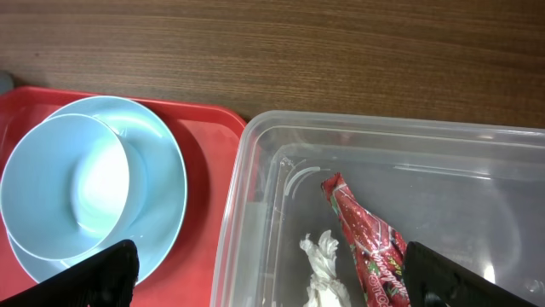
Sideways distance, fingertips to the red tray at 207,127? Round it. From here, 0.06 m left.
Left or right: which way must the jaws travel to line up with the red wrapper at 377,243? My answer: right.
How far ahead along the tool axis is the red wrapper at 377,243 from the TCP? Round it. About 0.09 m.
How far does the TCP still need to travel forward to reach the level of the red tray at 207,127? Round it. Around 0.18 m forward.
